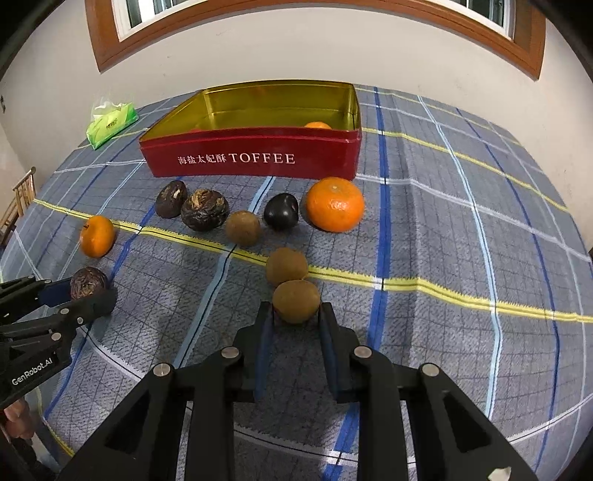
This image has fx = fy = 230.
The distance from the camera to the point at x=193, y=260 comes out to 15 cm.
The point at x=235, y=219 lies at roughly 15 cm from the camera.
The depth of the point at x=466, y=232 is 16 cm.
The point at x=353, y=334 is at a depth of 9 cm.
